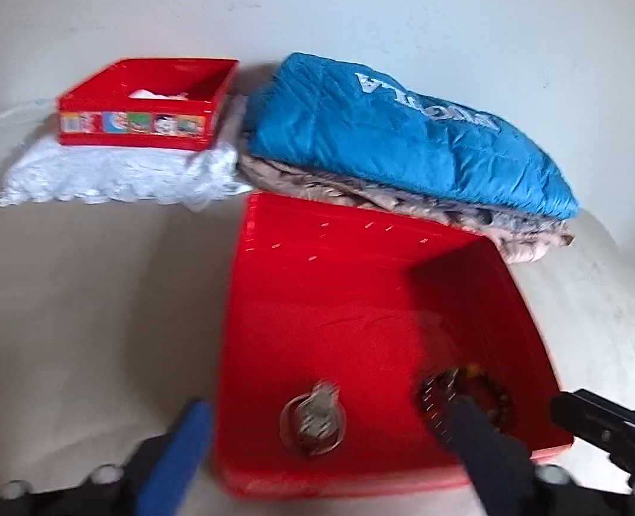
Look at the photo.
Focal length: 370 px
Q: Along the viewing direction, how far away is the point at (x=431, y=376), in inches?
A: roughly 11.4 in
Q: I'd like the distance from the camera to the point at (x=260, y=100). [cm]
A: roughly 41.9 cm
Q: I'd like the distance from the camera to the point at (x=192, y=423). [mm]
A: roughly 92 mm
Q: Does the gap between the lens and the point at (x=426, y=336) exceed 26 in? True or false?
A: false
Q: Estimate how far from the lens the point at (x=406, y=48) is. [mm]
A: roughly 563 mm
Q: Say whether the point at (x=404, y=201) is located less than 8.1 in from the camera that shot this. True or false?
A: false
